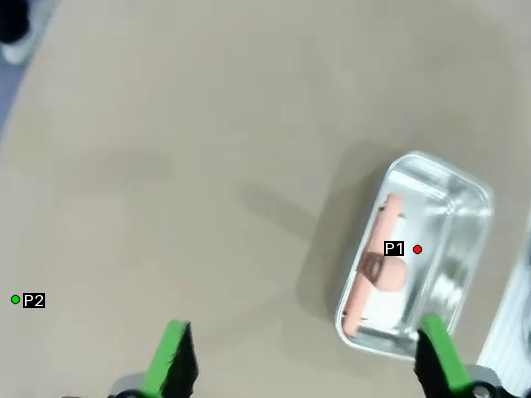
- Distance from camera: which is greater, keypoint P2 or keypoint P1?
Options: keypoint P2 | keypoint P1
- keypoint P1
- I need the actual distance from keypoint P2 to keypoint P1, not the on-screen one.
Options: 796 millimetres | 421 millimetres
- 421 millimetres
